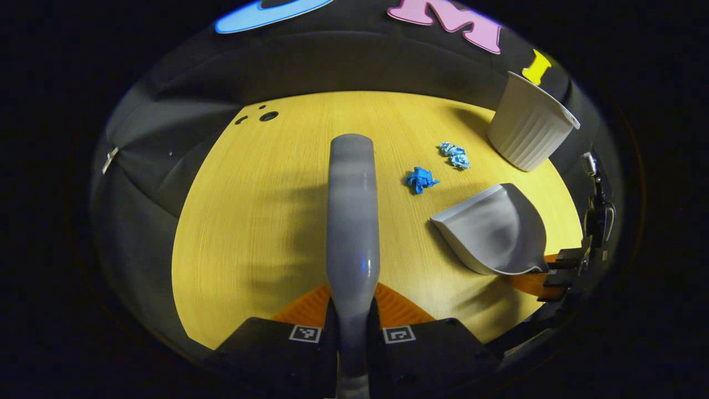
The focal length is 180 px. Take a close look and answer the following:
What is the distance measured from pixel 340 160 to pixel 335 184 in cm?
2.1

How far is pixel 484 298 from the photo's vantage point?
0.17 meters

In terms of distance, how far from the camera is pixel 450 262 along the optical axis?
20.3cm

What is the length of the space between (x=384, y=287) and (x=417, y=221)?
0.453 feet

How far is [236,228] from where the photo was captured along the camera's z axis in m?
0.23

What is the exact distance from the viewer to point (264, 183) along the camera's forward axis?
26.8 centimetres

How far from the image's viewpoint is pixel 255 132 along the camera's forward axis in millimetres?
346

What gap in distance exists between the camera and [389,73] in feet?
1.20

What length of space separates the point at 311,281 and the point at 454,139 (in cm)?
41.7

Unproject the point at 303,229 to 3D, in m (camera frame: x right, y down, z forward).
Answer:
(-0.067, 0.041, 0.229)

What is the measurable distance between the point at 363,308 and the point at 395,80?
0.58 m

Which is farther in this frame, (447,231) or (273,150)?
(273,150)

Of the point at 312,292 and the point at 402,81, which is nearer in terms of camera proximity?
the point at 312,292

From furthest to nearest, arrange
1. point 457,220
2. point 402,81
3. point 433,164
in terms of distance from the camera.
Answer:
point 402,81
point 433,164
point 457,220

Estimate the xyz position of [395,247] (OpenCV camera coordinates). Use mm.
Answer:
(53, 66, 217)

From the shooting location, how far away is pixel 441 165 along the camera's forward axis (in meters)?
0.29

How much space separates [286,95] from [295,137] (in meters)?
0.26

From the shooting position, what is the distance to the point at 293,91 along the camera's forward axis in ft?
1.36

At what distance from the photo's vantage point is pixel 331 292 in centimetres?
10.0

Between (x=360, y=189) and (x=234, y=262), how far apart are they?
221 mm

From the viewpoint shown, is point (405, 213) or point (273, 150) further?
point (273, 150)

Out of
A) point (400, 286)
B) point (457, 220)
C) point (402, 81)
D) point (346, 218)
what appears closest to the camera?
point (346, 218)

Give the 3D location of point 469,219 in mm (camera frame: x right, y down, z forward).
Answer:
(180, 28, 232)
